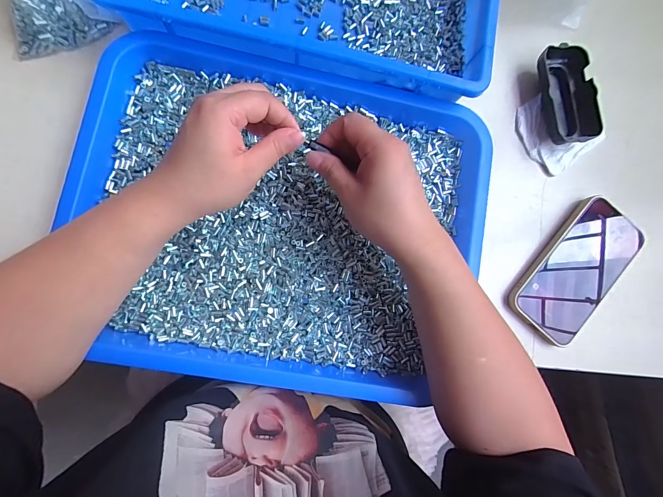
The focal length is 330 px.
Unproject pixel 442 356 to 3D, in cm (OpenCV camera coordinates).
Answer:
(8.9, 8.6, 26.1)

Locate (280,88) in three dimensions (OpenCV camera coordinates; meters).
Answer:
(-0.051, -0.159, 0.324)

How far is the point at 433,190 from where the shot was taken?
13.73 inches

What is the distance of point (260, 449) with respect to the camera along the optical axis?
0.242 metres

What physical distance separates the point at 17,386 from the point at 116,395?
0.274m

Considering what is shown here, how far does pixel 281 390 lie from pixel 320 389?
38mm

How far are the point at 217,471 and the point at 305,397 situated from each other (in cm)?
10.3

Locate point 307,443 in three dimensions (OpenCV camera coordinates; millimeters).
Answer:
(-19, 154, 259)

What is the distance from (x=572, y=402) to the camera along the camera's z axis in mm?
935

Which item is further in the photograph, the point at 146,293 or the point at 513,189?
the point at 513,189

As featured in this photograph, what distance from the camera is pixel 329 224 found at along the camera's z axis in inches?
12.73

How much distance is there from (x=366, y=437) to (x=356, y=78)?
0.336m

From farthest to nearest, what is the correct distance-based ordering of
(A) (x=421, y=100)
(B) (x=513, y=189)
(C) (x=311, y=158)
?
(B) (x=513, y=189) > (A) (x=421, y=100) > (C) (x=311, y=158)

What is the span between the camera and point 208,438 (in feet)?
0.763

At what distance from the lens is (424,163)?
35.3 cm

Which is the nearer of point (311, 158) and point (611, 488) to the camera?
point (311, 158)

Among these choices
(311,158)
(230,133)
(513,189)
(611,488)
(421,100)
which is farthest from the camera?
(611,488)

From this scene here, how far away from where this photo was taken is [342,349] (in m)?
0.318

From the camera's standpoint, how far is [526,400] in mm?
253

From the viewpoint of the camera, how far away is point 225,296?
30.2cm

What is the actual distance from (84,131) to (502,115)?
0.436 meters

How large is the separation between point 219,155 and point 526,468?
310 mm
